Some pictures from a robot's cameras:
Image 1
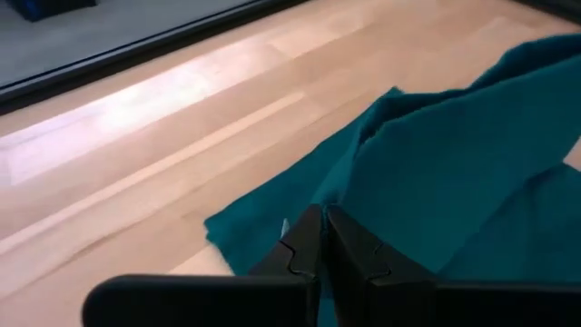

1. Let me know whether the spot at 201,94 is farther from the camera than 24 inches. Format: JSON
{"result": false}
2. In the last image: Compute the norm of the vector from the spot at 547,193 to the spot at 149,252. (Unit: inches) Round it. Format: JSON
{"result_in": 12}
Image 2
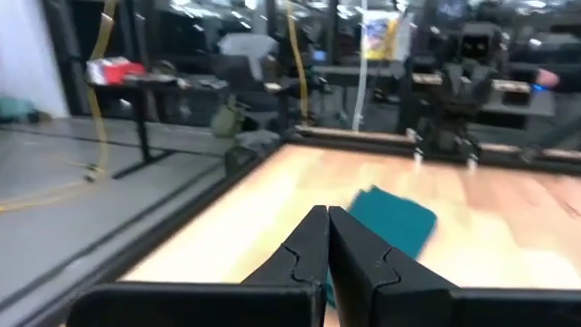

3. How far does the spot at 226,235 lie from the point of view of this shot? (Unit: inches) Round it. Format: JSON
{"result_in": 17}
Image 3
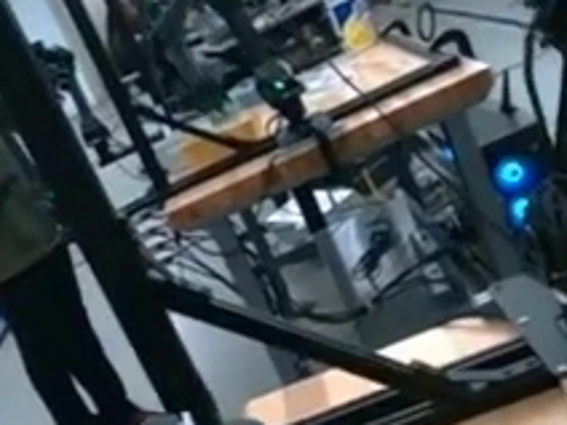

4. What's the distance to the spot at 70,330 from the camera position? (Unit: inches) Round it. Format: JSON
{"result_in": 101}
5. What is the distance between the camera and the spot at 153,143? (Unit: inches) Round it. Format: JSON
{"result_in": 91}
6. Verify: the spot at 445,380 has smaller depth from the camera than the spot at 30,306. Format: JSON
{"result": true}
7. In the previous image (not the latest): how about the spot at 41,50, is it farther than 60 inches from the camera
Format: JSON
{"result": true}
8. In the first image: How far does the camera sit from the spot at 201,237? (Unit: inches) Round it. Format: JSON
{"result_in": 8}
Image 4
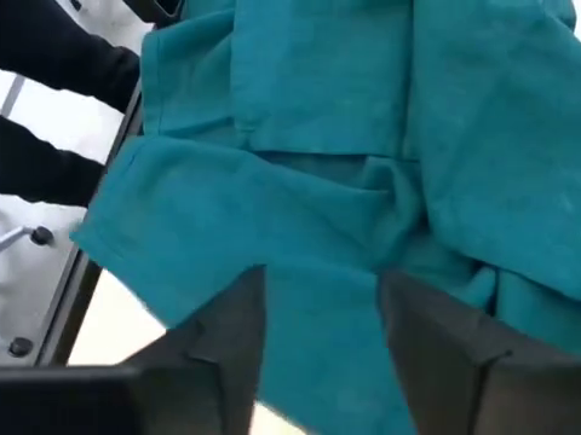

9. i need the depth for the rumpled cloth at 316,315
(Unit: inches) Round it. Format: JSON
{"result_in": 8}
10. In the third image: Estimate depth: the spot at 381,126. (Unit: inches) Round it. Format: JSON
{"result_in": 83}
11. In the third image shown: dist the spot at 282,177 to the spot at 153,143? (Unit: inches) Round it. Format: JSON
{"result_in": 16}
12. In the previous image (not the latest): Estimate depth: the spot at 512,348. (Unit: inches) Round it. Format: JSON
{"result_in": 33}
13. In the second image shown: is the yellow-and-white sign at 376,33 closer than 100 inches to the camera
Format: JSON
{"result": true}
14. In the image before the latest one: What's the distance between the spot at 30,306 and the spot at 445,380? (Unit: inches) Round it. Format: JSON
{"result_in": 74}
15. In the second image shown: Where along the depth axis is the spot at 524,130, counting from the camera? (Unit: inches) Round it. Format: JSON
{"result_in": 35}
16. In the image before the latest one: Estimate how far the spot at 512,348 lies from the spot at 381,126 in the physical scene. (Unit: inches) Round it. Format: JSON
{"result_in": 51}
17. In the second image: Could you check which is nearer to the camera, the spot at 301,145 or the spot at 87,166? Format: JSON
{"result": "spot at 301,145"}
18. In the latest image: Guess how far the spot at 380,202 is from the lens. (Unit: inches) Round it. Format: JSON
{"result_in": 8}
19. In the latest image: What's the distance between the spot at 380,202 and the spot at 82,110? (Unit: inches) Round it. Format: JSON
{"result_in": 65}
